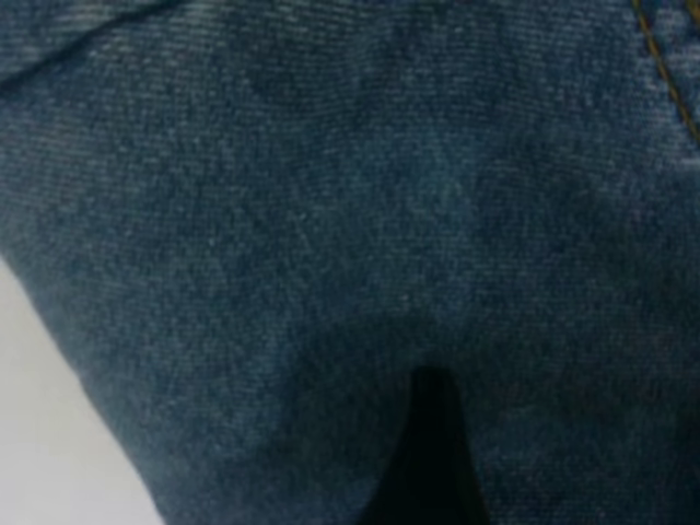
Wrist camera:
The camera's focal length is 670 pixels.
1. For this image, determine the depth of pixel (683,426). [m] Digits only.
0.13
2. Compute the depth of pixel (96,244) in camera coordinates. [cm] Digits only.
12
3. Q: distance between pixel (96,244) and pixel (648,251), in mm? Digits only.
99
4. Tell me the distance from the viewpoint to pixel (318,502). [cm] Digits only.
13
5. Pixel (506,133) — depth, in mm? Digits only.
120
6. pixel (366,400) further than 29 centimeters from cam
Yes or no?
no
